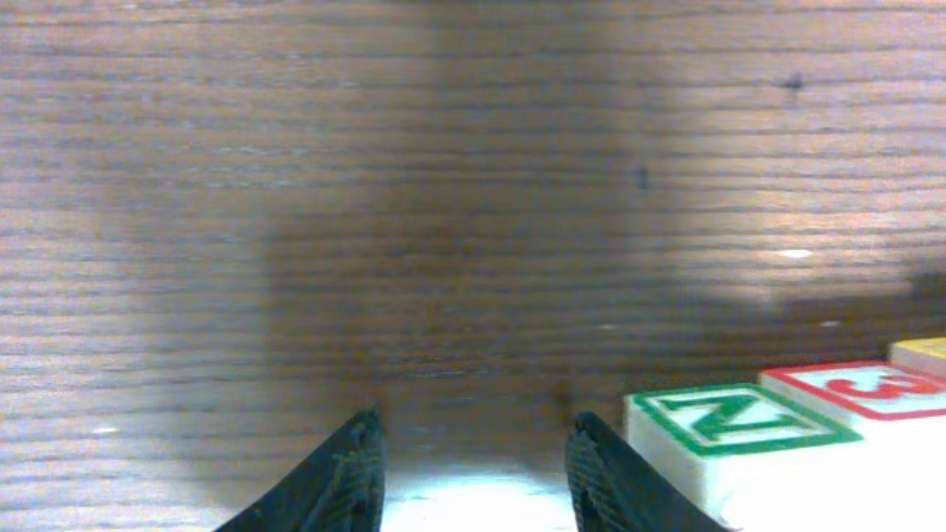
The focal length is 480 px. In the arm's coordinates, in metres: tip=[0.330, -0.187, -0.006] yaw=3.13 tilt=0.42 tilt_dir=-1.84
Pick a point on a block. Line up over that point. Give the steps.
Block: at (918, 355)
Where the gripper would land: (469, 430)
Error right in the image: about 0.095 m
Error up in the image: about 0.016 m
Image right, in the arm's axes = (cos(yaw), sin(yaw)) = (cos(3.13), sin(3.13)) = (-1.000, 0.012)
Image up, in the arm's axes = (-sin(yaw), cos(yaw)) = (-0.012, -1.000)
Move = error right * image right + error up * image up = 0.095 * (-1.000, 0.012) + 0.016 * (-0.012, -1.000) = (-0.095, -0.015) m
Goal = tip + move = (0.330, -0.187) + (-0.095, -0.015) = (0.235, -0.202) m
Distance to move = sqrt((-0.095)^2 + (-0.015)^2) = 0.096 m
Lined up before moving (within 0.02 m)? 0.096 >= 0.02, so no
